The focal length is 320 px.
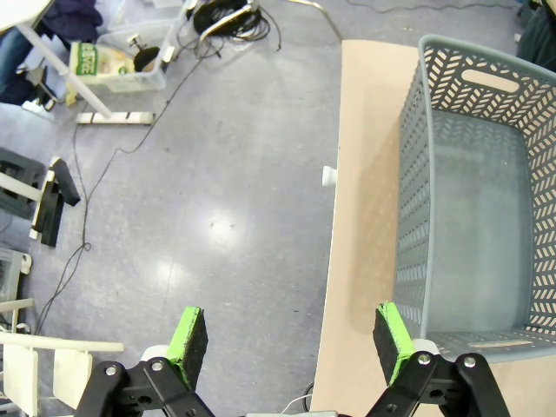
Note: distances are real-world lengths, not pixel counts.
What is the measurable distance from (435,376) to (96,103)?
64.01 inches

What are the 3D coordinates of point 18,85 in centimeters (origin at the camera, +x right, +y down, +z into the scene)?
(-143.6, -68.4, 121.5)

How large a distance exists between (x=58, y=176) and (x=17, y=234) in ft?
1.566

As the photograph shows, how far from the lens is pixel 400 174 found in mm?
353

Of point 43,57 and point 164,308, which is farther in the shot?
point 43,57

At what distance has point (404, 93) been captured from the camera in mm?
383

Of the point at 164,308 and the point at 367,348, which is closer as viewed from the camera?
the point at 367,348

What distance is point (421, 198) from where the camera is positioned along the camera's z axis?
249mm

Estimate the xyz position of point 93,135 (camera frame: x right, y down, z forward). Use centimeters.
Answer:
(-98.3, -39.0, 145.3)

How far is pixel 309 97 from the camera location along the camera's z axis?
1367mm

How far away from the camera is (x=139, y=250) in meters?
1.270

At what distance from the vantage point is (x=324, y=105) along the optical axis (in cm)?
135.0

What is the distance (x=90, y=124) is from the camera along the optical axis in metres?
1.478

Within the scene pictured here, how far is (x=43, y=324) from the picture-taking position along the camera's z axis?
4.020 ft

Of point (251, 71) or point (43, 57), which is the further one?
point (43, 57)

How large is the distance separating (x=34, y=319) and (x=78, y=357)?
0.541 m

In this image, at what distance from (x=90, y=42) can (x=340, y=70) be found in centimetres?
154.0

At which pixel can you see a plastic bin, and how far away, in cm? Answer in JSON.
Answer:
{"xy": [117, 61], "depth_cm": 147.8}
